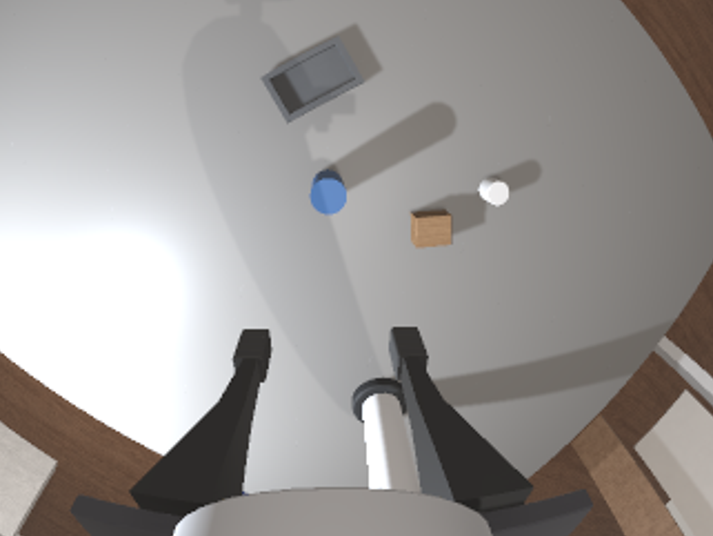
(1) Which of the two, the cylinder at (327, 192) or point (583, 448), is further from the camera? Reply in plain English.
Solution: Out of the cylinder at (327, 192) and point (583, 448), the one further from the camera is point (583, 448).
(2) depth check: point (474, 361) vs point (689, 405), which is farther
Reply in plain English.
Solution: As for point (474, 361) and point (689, 405), the farther away is point (689, 405).
(3) How far away from the viewer does the block at (429, 227) sit? Reply in plain English.
Solution: The z-distance from the camera to the block at (429, 227) is 18.0 inches.
(4) How far from the cylinder at (327, 192) is the tray at (312, 78)? Reply in plain English.
Solution: The tray at (312, 78) and the cylinder at (327, 192) sit about 5.7 inches from each other.
(5) Depth reading at point (280, 145)? Reply in plain English.
Solution: The camera is separated from point (280, 145) by 17.1 inches.
